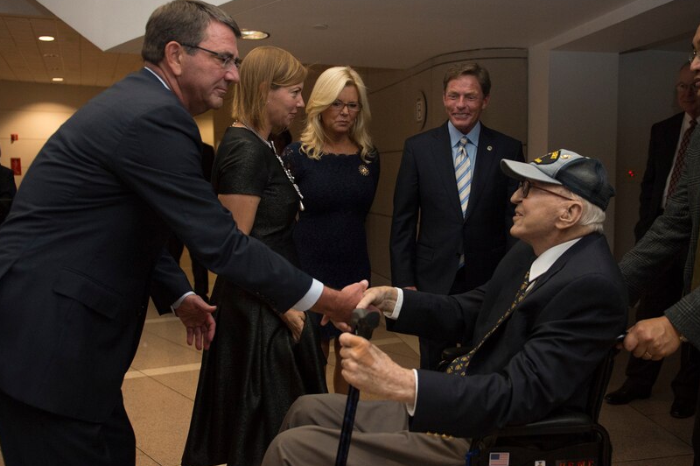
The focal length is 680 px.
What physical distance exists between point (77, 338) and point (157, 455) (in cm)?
183

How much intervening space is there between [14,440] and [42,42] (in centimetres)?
950

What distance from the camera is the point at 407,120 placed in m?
6.68

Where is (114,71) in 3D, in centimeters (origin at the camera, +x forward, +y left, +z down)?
(1286, 429, -295)

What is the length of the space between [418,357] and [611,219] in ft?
6.01

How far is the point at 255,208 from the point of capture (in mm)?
2188

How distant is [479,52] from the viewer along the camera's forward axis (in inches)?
204

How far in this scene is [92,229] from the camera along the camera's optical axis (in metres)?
1.56

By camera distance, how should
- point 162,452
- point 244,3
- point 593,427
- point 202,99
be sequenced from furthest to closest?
point 244,3, point 162,452, point 202,99, point 593,427

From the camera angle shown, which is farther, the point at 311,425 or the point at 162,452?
the point at 162,452

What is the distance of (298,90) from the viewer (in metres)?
2.36

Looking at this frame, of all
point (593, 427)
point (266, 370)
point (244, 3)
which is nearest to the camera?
point (593, 427)

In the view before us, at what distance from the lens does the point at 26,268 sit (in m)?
1.54

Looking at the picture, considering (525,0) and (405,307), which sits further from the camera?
(525,0)

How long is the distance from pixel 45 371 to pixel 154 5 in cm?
364

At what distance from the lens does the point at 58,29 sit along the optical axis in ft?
28.9

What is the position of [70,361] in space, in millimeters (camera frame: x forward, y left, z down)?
(1572, 620, 286)

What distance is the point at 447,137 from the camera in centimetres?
317

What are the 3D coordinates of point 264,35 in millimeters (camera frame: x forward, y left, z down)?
(4737, 579, -1352)

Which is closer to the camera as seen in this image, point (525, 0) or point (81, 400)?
point (81, 400)

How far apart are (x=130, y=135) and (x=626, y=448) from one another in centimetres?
265

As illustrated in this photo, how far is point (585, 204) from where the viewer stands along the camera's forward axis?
1.73 m

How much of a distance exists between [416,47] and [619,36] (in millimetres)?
1595
